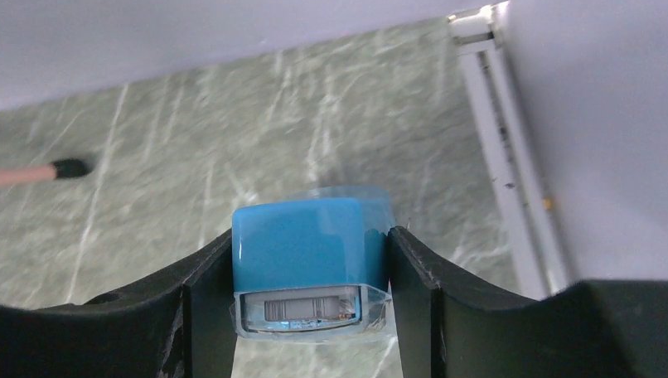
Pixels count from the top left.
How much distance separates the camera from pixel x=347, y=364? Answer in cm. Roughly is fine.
I'd say 28 cm.
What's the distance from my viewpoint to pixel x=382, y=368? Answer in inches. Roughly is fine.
Roughly 11 in from the viewpoint.
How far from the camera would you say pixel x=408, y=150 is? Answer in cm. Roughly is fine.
31 cm.
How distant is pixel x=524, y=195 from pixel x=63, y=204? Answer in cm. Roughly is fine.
Somewhere around 42 cm.
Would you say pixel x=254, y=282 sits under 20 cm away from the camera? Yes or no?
yes
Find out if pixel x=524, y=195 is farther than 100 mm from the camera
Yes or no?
yes
